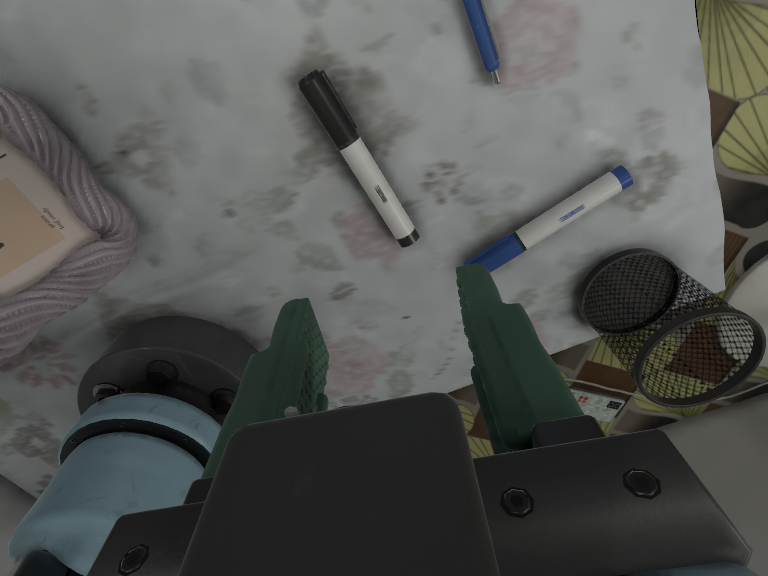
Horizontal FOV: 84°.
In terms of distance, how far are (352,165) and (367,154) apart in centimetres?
1.3

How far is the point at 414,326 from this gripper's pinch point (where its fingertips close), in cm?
22.8

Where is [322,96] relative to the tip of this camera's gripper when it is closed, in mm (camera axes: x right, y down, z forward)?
(-41, -132, 112)

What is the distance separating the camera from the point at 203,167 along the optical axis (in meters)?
0.31

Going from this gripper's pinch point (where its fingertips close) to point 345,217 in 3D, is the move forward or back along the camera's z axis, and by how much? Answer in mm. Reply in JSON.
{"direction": "forward", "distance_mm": 173}

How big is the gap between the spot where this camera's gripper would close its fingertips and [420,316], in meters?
0.22

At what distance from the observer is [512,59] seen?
0.28 meters

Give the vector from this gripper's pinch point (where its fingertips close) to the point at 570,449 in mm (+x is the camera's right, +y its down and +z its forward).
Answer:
(28, 16, -90)

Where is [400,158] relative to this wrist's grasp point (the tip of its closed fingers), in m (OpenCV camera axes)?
(0.010, -0.104, 0.150)

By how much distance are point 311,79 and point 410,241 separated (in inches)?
5.07

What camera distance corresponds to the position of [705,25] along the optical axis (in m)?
0.63

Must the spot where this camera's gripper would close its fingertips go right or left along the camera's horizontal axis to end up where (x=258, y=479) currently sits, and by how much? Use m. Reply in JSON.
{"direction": "left", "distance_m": 0.016}

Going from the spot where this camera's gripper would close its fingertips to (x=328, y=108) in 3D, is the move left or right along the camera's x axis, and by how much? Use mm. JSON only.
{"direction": "left", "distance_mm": 38}

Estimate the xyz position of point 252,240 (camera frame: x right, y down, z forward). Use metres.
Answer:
(-0.105, -0.038, 0.339)

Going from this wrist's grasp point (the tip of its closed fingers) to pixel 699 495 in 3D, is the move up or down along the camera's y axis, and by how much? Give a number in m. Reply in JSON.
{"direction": "down", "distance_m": 0.019}

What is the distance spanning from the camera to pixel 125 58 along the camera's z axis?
0.898 ft

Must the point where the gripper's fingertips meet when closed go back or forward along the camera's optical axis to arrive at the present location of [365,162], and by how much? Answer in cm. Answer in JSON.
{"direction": "forward", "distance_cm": 13.4}

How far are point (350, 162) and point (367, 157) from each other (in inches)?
0.48

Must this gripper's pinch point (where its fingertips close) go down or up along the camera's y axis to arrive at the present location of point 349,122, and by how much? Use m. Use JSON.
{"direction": "up", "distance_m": 0.120}

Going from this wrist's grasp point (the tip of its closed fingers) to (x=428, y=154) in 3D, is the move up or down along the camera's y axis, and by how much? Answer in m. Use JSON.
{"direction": "up", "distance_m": 0.107}
